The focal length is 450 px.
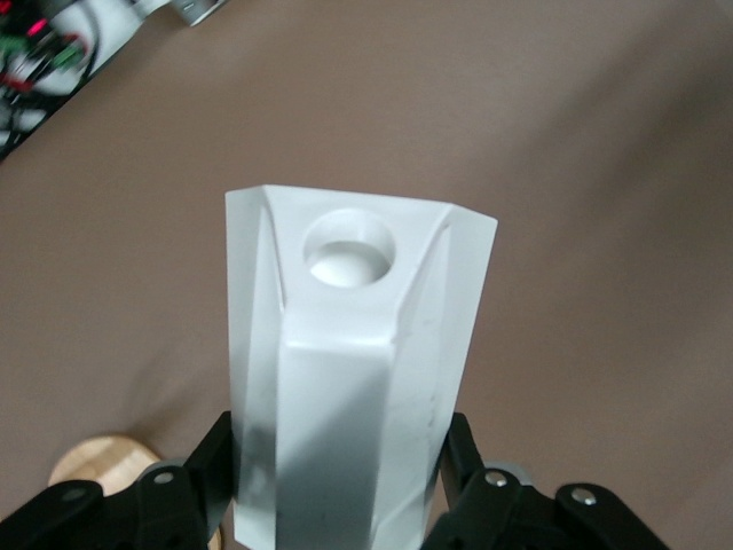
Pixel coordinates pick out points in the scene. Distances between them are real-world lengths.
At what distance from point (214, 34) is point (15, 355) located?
437 mm

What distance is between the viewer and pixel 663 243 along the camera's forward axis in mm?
532

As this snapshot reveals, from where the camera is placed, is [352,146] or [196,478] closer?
[196,478]

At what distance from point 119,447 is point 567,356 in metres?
0.53

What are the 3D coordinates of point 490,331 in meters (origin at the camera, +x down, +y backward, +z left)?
(0.061, -0.527, -0.143)

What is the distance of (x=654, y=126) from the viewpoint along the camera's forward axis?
53.1 cm

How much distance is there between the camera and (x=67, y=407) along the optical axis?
51.1cm

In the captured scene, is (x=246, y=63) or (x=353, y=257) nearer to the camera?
(x=353, y=257)

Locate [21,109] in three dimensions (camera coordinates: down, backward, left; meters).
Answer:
(-0.187, -0.483, 0.383)

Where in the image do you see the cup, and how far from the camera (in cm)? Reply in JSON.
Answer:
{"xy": [354, 367], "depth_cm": 9.6}

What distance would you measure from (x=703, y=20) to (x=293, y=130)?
20.04 inches

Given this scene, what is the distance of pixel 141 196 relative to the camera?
51.1cm

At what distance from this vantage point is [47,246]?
50.8cm

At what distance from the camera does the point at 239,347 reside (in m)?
0.12

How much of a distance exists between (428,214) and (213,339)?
0.46m

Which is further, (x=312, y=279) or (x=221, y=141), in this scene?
(x=221, y=141)

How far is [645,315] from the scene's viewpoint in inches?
20.97

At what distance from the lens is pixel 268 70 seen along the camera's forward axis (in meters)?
0.51
